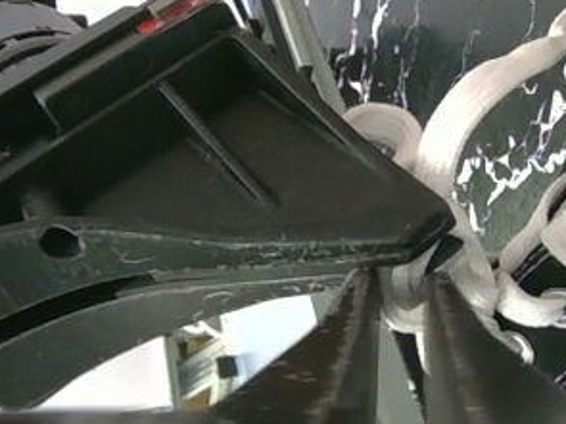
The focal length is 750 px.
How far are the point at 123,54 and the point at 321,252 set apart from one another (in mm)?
70

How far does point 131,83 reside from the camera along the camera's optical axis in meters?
0.183

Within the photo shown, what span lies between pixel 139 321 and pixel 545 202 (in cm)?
9.7

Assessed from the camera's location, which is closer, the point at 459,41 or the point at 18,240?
the point at 18,240

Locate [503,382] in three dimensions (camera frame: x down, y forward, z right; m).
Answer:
(0.020, 0.086, 0.026)

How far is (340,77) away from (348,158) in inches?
12.54

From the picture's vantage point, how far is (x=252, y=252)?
15.6cm

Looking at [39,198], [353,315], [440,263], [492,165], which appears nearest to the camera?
[353,315]

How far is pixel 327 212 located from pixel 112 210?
2.08 inches

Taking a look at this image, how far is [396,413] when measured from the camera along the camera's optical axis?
416 mm

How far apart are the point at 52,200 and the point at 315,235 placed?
0.208 ft

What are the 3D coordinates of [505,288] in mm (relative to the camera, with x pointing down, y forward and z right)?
(16, 152, 46)

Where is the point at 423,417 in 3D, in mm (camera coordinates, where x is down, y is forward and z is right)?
(104, 380, 71)

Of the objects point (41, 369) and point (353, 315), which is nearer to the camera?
point (353, 315)

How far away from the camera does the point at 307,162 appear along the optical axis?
16.7cm

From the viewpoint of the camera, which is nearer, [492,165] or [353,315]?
[353,315]

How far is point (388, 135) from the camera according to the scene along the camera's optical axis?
18.1 centimetres

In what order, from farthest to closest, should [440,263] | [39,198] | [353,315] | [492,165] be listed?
[492,165] → [39,198] → [440,263] → [353,315]

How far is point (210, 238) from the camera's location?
0.518 ft

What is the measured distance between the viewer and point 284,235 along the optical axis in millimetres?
153

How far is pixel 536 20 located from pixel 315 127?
0.122m

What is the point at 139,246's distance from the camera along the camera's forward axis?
0.164 m

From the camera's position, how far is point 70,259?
0.561ft
